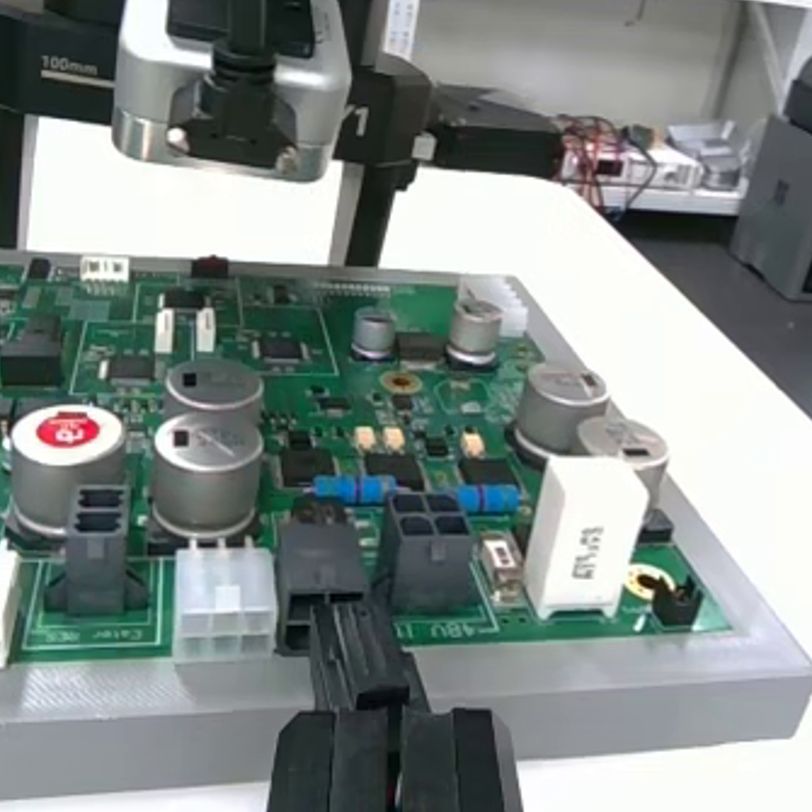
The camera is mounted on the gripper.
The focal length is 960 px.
<question>Relative to the board seen at (452, 374), is the white connector on the left or the right in the image?</question>
<answer>left</answer>
<question>Judging by the image, which way, down or up, should the board seen at (452, 374) go to reach the white connector?</question>
<answer>down</answer>
<question>From this view, does the white connector appear wider than 0.03 m? (Y/N)</question>
<answer>N</answer>
